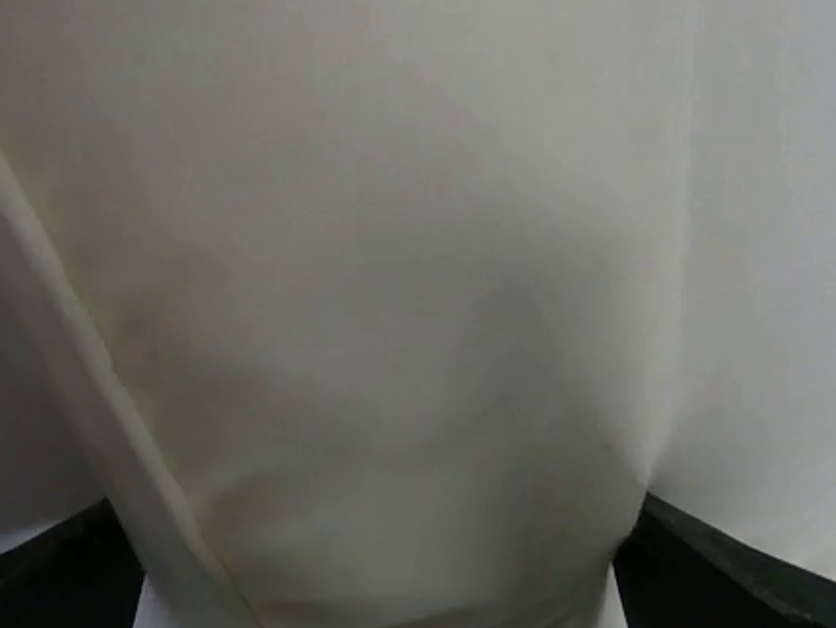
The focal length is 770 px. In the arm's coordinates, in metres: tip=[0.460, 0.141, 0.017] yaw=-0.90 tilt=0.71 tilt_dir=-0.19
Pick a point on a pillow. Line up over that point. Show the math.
Pillow: pixel (377, 301)
Spot straight below the gripper: (375, 505)
Error right in the picture ≈ -0.007 m
Error up in the picture ≈ 0.045 m
Picture right, in the arm's axes = (cos(yaw), sin(yaw)) = (cos(-0.90), sin(-0.90)) = (0.622, -0.783)
Picture up, in the arm's axes = (-sin(yaw), cos(yaw)) = (0.783, 0.622)
Move = error right × picture right + error up × picture up = -0.007 × (0.622, -0.783) + 0.045 × (0.783, 0.622) = (0.031, 0.033) m
New position = tip + move = (0.460, 0.141) + (0.031, 0.033) = (0.491, 0.174) m
Distance to move = √(0.031² + 0.033²) = 0.045 m
Already lined up (within 0.02 m)? 0.045 ≥ 0.02, so no
